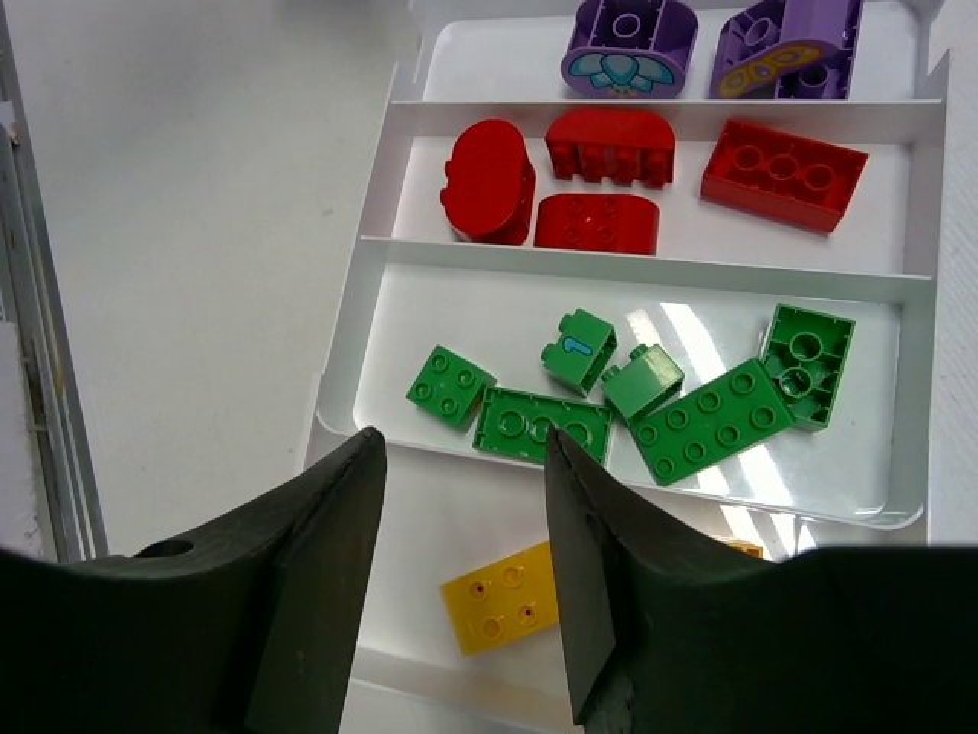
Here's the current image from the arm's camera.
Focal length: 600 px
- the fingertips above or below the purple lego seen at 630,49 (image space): below
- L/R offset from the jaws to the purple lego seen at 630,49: right 74mm
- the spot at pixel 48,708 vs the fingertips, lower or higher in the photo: lower
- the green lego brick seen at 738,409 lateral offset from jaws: right 110mm
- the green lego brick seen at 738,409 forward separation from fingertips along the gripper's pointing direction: 66mm
